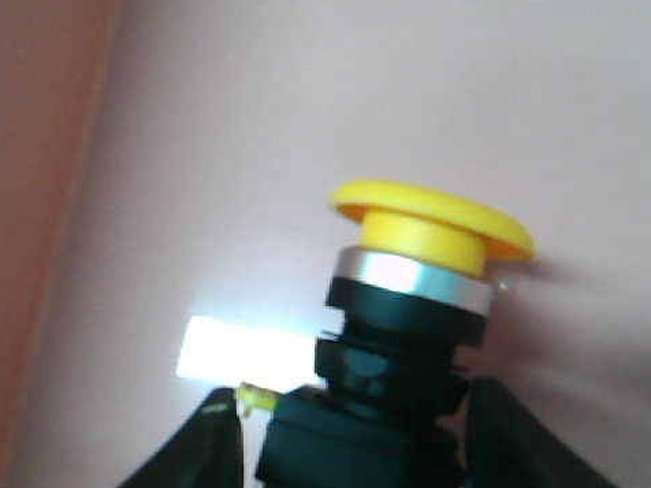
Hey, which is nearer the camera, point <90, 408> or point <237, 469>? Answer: point <237, 469>
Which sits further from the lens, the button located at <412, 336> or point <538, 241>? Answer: point <538, 241>
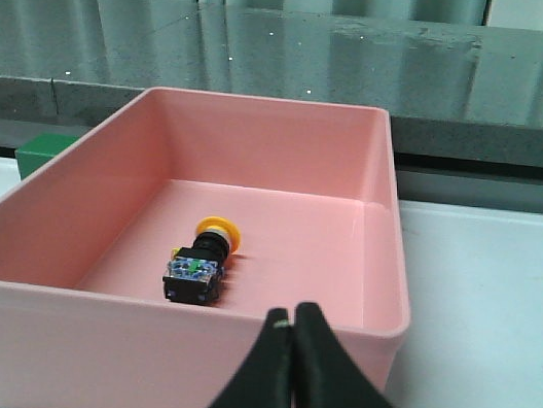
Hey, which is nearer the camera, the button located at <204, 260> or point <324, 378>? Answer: point <324, 378>
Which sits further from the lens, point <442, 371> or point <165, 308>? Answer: point <442, 371>
